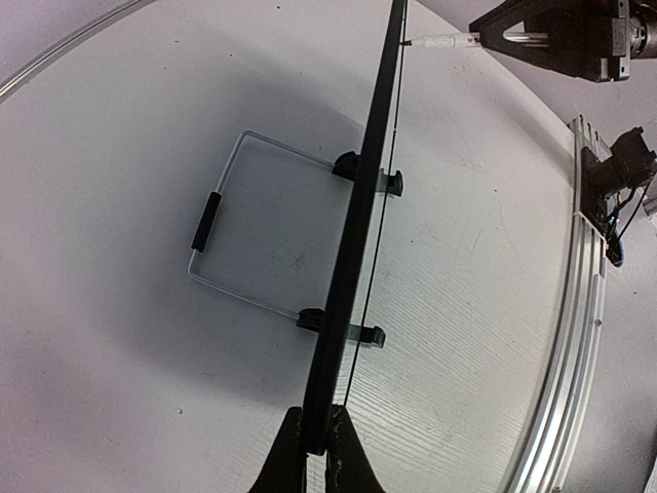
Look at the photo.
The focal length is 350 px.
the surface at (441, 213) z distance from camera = 37.5 centimetres.
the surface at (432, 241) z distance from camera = 35.7 centimetres.
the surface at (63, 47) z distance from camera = 31.5 centimetres.
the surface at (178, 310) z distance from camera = 25.8 centimetres.
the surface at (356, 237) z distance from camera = 8.0 centimetres.
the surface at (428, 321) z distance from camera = 32.1 centimetres.
